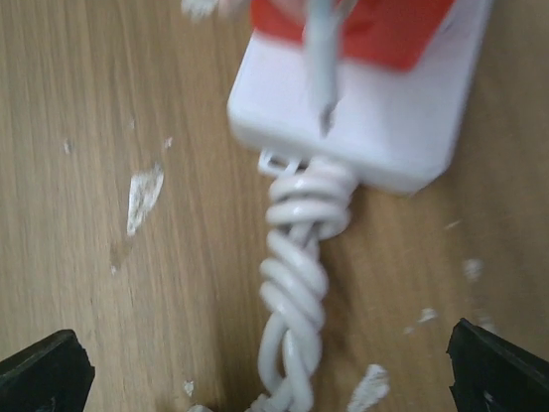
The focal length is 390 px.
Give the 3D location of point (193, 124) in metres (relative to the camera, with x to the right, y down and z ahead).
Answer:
(-0.035, -0.035, 0.166)

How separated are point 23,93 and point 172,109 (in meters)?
0.067

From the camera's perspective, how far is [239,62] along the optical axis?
0.171 m

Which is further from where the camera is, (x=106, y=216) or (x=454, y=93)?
(x=106, y=216)

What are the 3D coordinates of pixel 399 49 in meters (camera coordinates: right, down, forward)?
(0.040, -0.050, 0.126)

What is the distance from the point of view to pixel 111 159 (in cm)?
16.3

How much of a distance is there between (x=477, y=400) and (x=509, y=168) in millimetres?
112

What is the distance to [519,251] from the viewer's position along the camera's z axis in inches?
6.15

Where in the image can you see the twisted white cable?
(296, 275)

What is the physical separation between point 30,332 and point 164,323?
54 millimetres

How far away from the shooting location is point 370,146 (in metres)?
0.130

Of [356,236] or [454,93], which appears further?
[356,236]

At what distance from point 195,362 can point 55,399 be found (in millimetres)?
76

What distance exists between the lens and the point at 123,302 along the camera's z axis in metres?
0.153

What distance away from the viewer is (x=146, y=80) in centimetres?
17.0

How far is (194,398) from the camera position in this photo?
0.147 meters

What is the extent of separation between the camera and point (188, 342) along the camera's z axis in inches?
5.92
